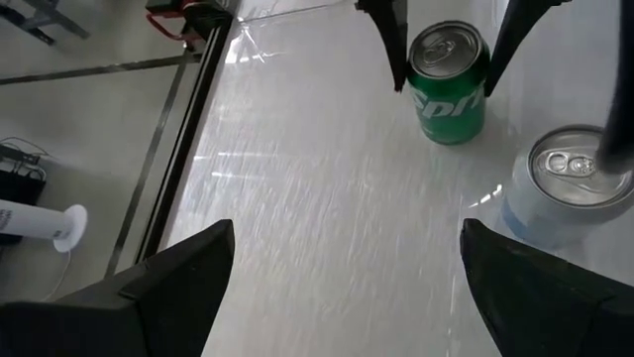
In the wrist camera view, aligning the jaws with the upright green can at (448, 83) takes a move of nine centimetres right and four centimetres up.
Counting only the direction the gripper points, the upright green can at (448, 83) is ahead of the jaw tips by sixteen centimetres.
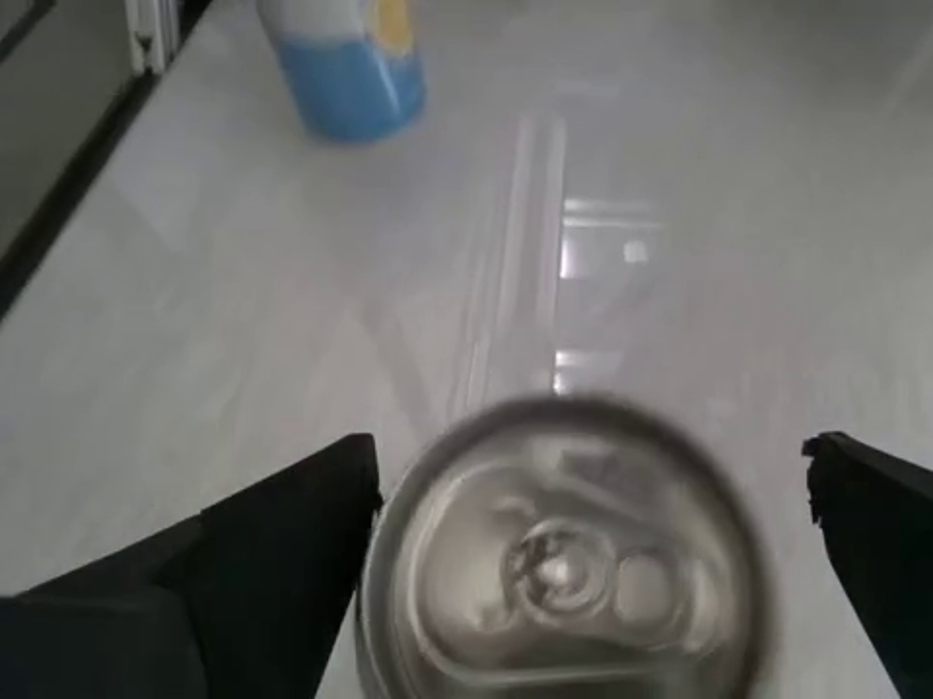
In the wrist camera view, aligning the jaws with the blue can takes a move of ten centimetres left and eight centimetres up.
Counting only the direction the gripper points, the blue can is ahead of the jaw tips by twenty-one centimetres.
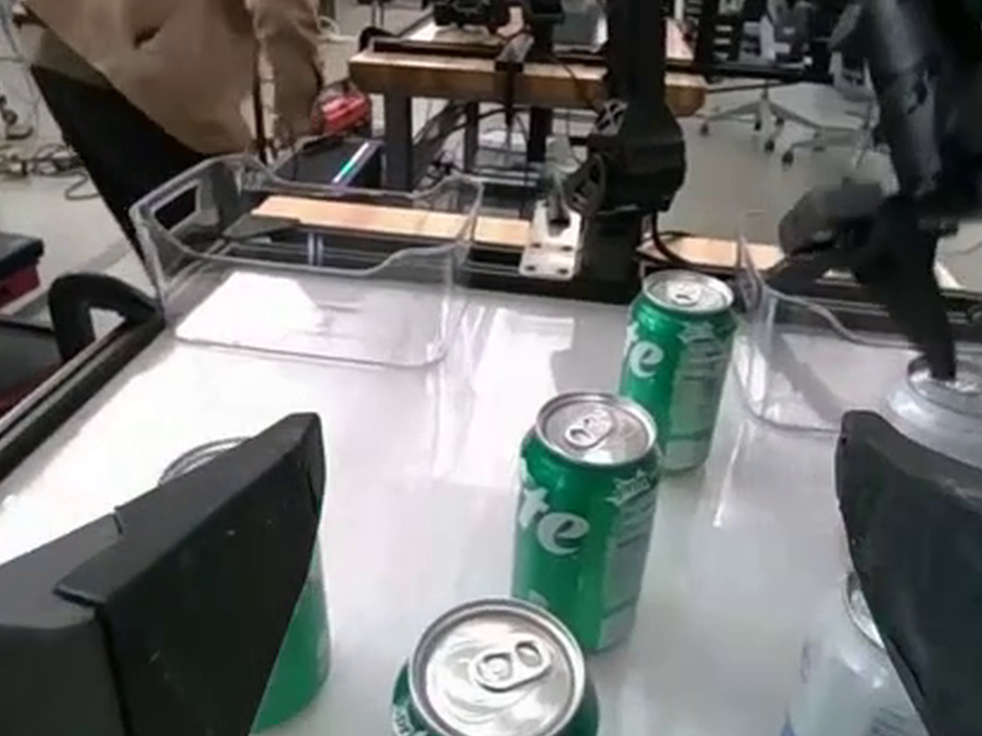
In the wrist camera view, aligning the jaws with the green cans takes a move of two centimetres right and fourteen centimetres down.
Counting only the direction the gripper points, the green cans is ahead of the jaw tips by nineteen centimetres.
